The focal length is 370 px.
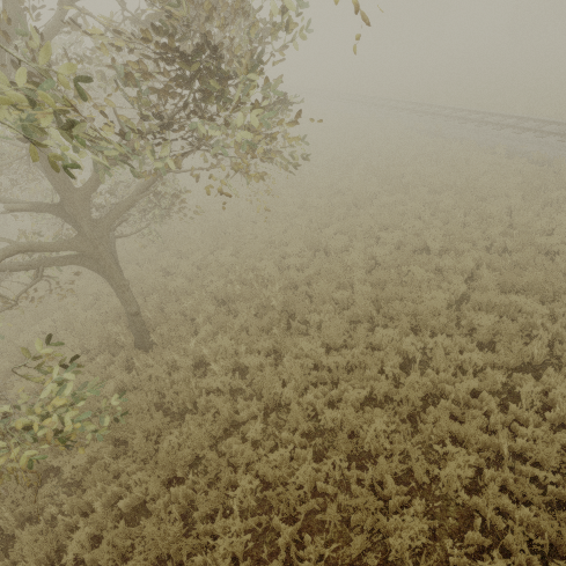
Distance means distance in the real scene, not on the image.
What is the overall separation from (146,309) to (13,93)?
853 centimetres

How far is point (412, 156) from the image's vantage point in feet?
60.3

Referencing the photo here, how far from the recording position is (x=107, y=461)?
7282 millimetres

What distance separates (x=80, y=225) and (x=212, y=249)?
619 cm

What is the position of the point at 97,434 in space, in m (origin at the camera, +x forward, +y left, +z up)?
(5.86, 2.84, -2.34)

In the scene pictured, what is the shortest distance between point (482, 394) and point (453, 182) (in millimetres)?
11050

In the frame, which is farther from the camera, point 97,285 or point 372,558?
point 97,285

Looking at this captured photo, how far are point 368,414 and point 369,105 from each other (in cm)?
2797

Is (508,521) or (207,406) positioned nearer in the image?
(508,521)

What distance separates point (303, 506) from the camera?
5.95 meters

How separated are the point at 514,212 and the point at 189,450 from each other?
1261 cm

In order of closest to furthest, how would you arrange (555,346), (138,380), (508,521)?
(508,521) < (555,346) < (138,380)

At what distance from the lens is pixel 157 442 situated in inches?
303

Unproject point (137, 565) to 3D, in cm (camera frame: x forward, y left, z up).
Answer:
(557, 215, -419)

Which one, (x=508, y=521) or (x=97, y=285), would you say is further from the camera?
(x=97, y=285)

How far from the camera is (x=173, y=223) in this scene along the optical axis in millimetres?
16398

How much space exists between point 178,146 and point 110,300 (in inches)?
517

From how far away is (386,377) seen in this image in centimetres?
794

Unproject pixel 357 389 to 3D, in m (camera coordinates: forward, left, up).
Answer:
(7.24, -1.48, -2.12)

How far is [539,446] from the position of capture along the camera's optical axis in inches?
229

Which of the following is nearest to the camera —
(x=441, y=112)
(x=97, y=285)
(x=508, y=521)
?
(x=508, y=521)
